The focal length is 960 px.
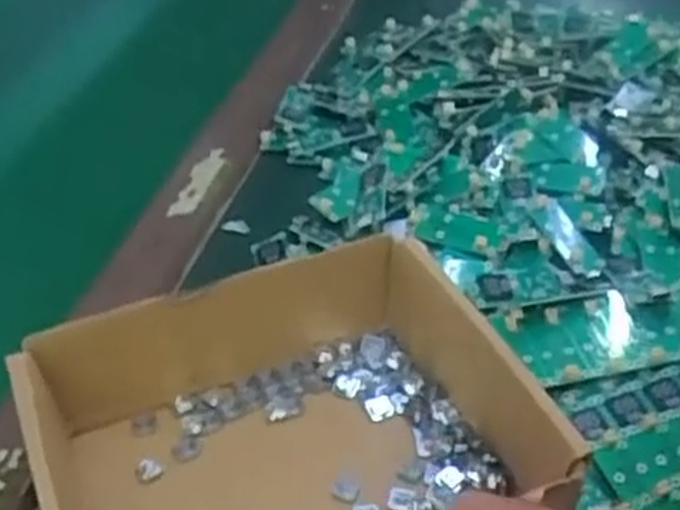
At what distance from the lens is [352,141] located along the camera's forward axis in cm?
54.1

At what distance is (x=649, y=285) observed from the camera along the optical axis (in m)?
0.430

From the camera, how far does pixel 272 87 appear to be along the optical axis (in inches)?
23.13

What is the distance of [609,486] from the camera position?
13.85 inches

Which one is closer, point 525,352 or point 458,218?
point 525,352

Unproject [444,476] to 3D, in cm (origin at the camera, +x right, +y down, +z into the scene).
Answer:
(4.0, 8.5, 36.3)

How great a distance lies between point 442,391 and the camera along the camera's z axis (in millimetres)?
395

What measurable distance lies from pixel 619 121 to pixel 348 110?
15.4cm

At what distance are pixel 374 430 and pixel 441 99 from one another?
0.238 meters

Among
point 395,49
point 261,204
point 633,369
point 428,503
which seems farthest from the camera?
point 395,49

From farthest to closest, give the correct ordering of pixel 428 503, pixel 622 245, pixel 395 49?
pixel 395 49 > pixel 622 245 > pixel 428 503

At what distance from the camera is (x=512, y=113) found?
53.1 cm

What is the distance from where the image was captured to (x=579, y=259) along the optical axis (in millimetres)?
456

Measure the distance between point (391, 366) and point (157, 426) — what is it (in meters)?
0.100

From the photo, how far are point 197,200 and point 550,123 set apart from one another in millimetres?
197

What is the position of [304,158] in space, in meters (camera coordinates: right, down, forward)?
(-0.020, -0.054, 0.541)

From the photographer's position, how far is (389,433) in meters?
0.385

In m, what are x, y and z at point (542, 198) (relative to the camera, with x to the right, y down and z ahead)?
(0.102, -0.028, 0.480)

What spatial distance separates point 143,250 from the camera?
0.490 m

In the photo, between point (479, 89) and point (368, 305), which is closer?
point (368, 305)

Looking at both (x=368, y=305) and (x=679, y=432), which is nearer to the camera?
(x=679, y=432)

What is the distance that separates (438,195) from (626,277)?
0.106 m

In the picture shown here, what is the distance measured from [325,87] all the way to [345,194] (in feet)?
0.375
